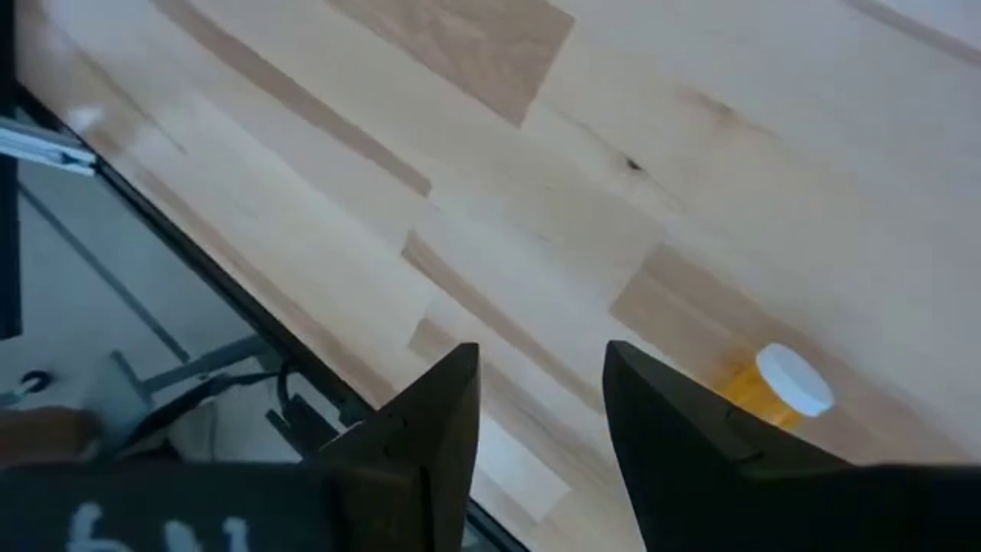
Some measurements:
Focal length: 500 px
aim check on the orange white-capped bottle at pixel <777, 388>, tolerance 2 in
No.
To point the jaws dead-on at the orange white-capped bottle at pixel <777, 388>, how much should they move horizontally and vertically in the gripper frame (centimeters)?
8.5 cm to the right and 3.7 cm down.
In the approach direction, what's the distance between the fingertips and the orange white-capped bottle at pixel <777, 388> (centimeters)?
4.7 cm.
